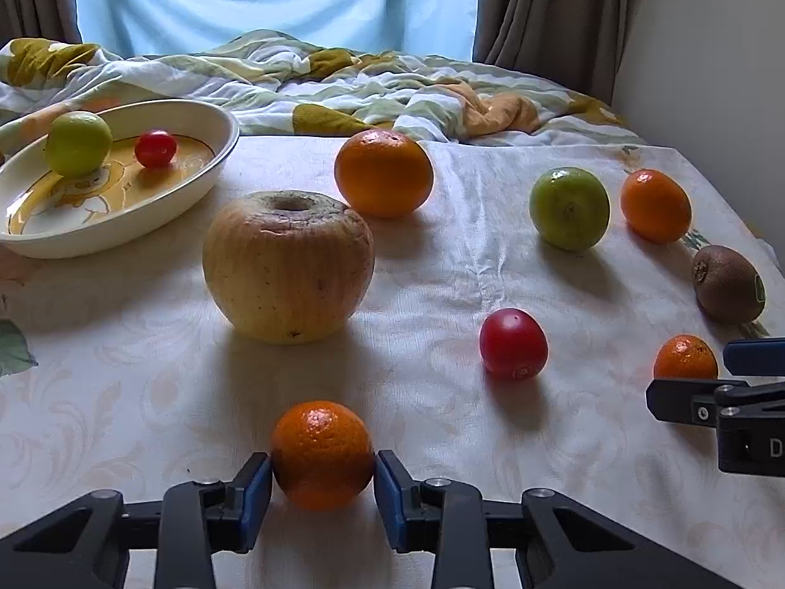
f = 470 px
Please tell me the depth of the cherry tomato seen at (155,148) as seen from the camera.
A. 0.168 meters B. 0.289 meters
B

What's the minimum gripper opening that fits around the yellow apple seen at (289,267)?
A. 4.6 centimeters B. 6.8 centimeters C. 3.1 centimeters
B

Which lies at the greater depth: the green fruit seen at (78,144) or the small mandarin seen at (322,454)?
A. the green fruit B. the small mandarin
A

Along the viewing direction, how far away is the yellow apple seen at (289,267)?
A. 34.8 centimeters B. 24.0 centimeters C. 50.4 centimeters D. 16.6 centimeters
D

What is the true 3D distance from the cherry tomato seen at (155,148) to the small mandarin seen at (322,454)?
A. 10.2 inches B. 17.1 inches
A

